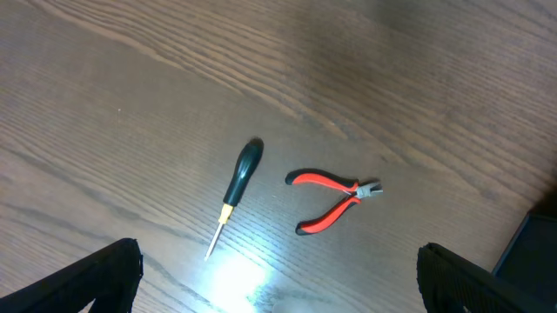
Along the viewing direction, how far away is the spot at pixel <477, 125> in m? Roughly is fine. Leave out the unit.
0.32
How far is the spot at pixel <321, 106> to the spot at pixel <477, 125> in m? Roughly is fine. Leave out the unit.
0.18
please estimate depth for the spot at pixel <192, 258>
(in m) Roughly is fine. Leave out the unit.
0.35
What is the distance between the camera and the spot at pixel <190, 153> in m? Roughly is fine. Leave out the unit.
0.35
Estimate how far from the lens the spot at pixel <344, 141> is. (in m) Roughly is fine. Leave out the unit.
0.33
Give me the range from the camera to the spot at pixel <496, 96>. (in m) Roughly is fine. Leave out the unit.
0.32
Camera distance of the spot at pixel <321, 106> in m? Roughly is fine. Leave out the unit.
0.34
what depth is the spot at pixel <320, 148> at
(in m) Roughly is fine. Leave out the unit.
0.34
